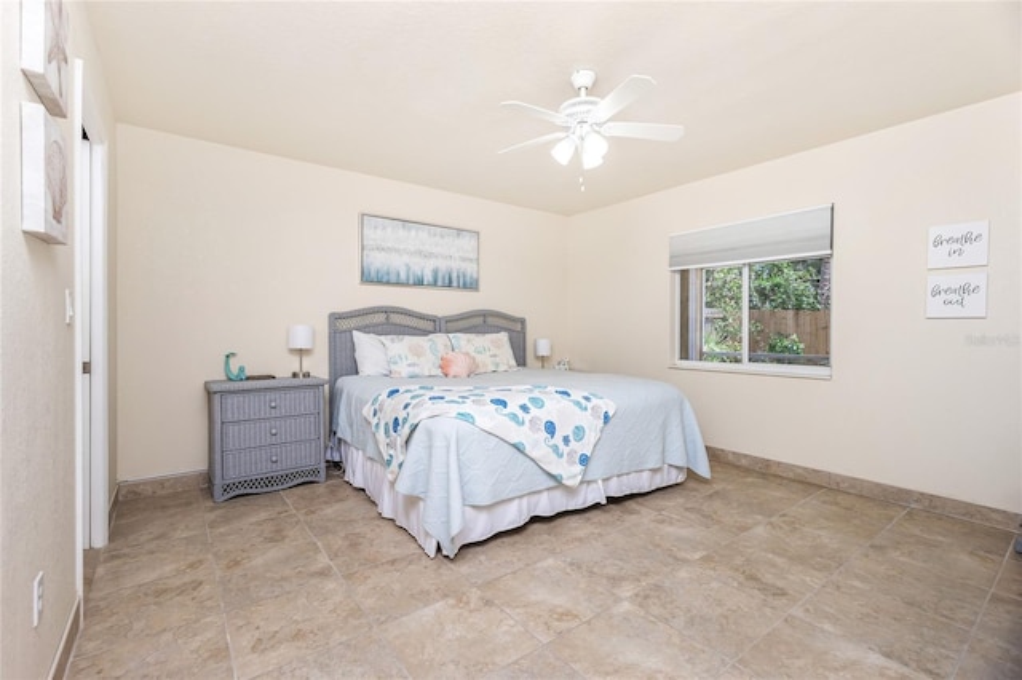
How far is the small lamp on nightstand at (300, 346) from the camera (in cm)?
365.0
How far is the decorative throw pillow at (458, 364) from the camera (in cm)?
400.0
